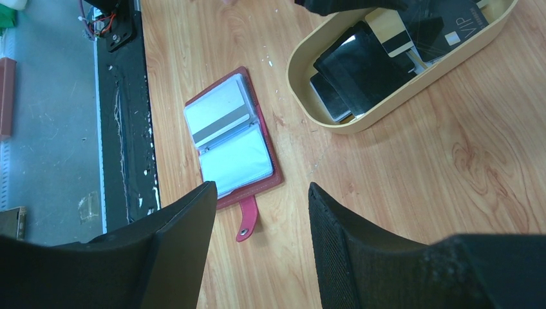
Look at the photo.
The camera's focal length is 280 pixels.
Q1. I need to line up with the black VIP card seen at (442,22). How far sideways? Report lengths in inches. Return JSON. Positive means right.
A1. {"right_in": 6.1}

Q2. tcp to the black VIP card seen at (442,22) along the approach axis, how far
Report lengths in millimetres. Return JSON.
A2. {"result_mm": 160}

